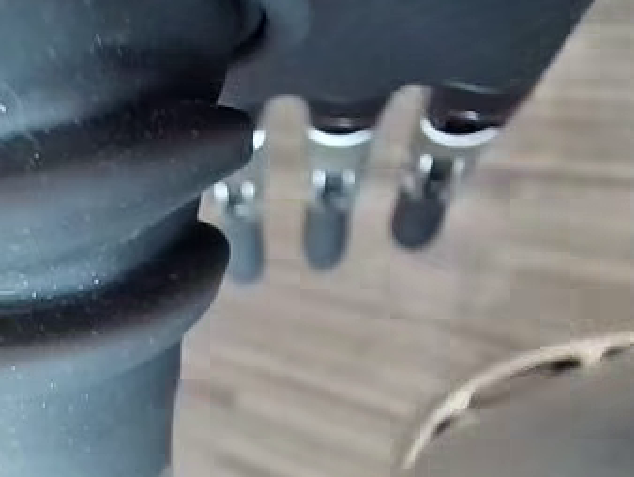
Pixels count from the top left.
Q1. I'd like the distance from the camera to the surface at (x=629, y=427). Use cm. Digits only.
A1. 10.7

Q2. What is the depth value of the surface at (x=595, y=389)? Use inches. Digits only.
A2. 4.7

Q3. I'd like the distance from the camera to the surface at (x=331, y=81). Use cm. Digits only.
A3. 8.1

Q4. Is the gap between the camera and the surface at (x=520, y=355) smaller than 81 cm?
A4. yes

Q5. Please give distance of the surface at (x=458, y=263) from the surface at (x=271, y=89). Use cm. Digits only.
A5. 55.3

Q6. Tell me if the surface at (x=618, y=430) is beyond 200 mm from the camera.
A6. no

